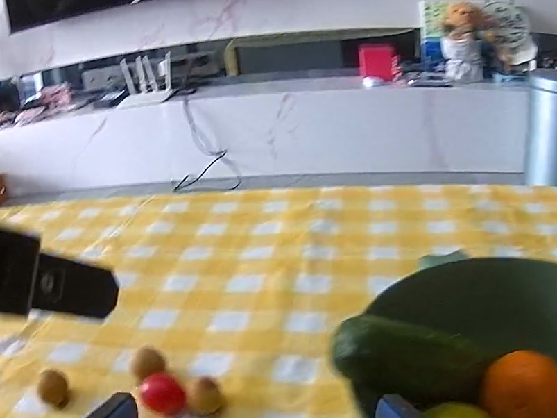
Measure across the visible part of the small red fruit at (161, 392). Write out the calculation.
Real size ≈ 3.2 cm
Opposite edges: (144, 379), (182, 409)
Size in pixels = √((182 - 144)² + (409 - 379)²) = 48 px
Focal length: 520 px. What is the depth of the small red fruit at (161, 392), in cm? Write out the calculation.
Depth = focal length × real size / size in pixels = 520 × 3.2 / 48 = 34.7 cm
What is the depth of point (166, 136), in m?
1.829
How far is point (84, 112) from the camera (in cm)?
185.3
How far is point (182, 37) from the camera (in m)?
1.876
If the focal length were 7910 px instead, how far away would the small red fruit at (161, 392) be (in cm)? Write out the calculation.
Depth = focal length × real size / size in pixels = 7910 × 3.2 / 48 = 527.3 cm
